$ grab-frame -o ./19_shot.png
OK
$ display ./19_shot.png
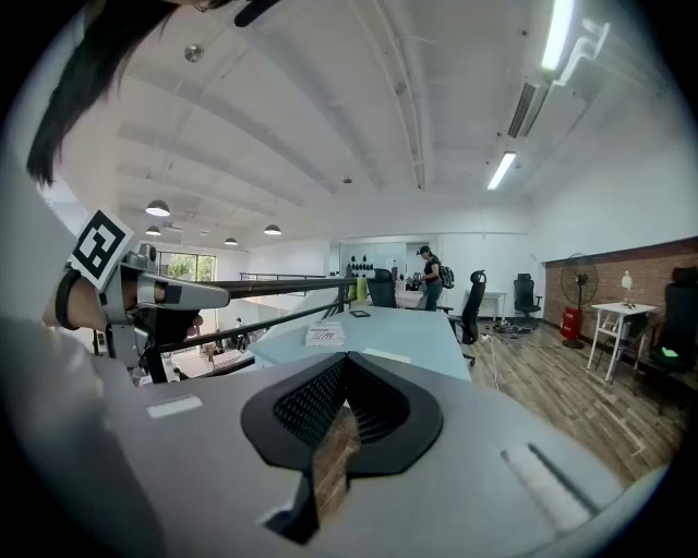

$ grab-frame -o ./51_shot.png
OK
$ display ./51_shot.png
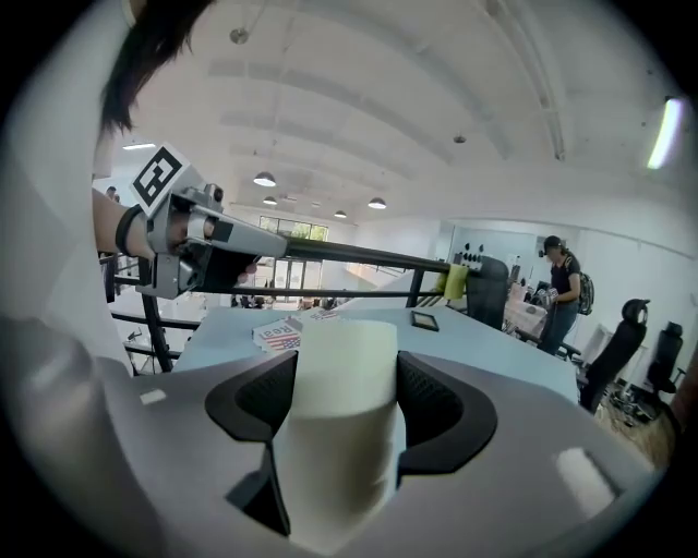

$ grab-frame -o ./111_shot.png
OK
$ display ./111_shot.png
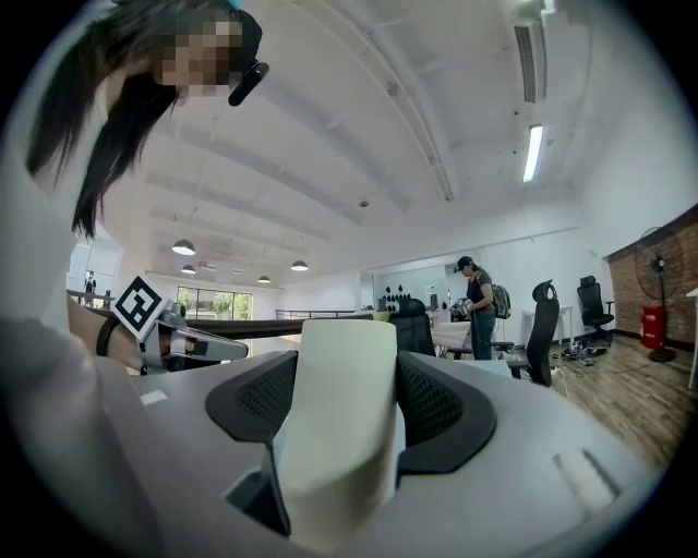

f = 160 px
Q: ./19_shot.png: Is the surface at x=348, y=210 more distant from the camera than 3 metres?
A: yes
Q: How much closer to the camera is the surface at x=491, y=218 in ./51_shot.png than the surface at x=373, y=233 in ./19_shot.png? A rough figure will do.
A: 1.7 metres
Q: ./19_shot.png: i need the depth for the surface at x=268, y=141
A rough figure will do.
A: 2.4 metres
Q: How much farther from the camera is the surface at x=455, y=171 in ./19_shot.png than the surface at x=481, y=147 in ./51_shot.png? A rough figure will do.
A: 0.7 metres
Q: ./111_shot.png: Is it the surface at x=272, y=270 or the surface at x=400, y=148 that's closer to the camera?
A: the surface at x=400, y=148
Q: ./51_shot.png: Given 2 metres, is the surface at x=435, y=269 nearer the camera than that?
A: yes
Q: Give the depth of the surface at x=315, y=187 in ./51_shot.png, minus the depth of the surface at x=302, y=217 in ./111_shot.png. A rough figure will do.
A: 1.7 metres
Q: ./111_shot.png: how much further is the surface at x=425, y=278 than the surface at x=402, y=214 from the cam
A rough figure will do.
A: 0.8 metres
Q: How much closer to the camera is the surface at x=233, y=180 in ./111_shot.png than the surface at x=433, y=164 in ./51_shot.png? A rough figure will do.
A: 0.8 metres
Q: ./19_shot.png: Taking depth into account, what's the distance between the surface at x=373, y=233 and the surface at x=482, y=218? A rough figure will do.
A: 2.8 metres
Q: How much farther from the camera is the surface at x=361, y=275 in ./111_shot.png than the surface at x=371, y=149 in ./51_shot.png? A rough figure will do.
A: 1.8 metres
